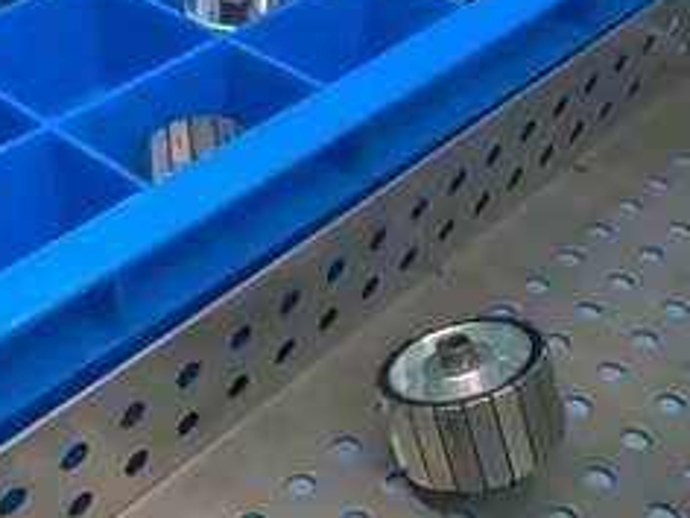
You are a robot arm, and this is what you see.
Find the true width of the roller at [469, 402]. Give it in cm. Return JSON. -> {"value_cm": 3.6}
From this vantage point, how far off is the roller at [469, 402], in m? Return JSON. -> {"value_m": 0.234}
